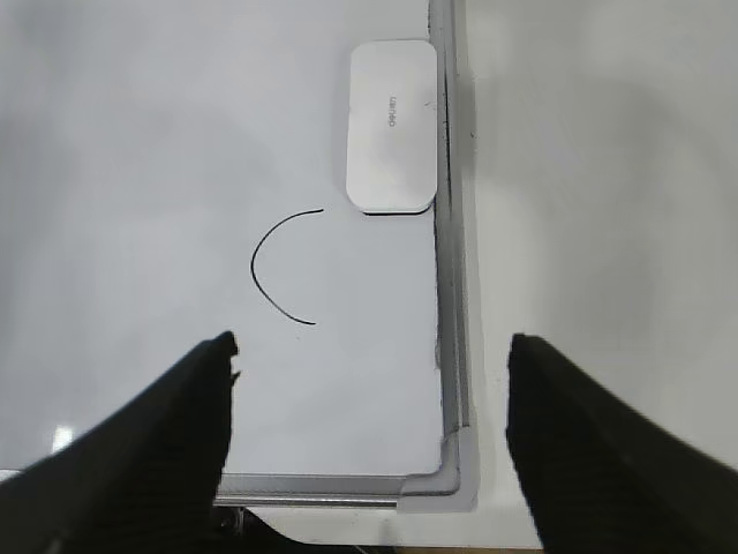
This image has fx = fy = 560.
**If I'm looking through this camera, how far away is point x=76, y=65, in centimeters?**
44.9 centimeters

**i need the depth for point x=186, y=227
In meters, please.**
0.404 meters

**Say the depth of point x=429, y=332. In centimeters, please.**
37.0 centimeters

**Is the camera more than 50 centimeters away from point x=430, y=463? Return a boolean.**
False

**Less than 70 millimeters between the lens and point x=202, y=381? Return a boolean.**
False

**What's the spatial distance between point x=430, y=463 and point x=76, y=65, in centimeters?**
39.8 centimeters

